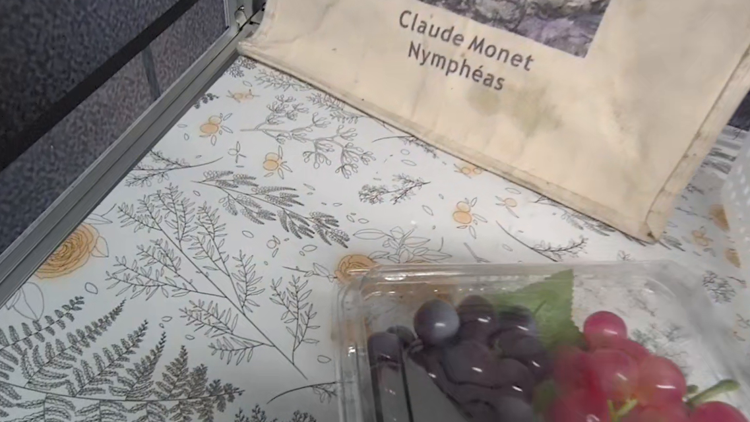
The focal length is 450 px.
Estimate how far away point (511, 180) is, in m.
0.331
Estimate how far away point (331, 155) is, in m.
0.327
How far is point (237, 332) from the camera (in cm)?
23.9
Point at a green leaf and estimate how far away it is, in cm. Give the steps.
Pixel: (547, 296)
Edges: (531, 283), (553, 345)
Span in the image = √((553 - 531)² + (345 - 283)²) = 66 px
Physical span ≈ 2.9 cm
Depth = focal length · physical span / span in the image = 450 · 2.9 / 66 = 19.8 cm
